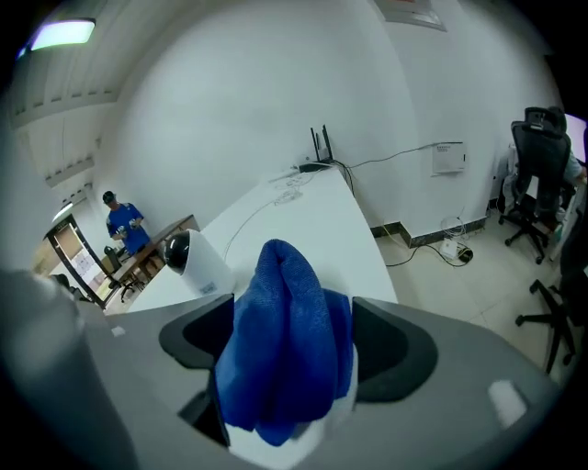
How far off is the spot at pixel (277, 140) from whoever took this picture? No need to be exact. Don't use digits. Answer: Eight hundred sixty millimetres
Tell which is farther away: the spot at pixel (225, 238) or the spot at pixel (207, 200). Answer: The spot at pixel (207, 200)
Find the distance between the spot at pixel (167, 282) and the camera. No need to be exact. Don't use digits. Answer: Two hundred seventy-nine millimetres
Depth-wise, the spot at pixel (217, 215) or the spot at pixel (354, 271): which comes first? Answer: The spot at pixel (354, 271)
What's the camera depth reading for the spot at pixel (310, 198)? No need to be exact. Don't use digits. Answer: Four hundred five millimetres
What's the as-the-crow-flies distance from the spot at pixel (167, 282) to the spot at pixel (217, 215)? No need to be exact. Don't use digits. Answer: One thousand one hundred twelve millimetres
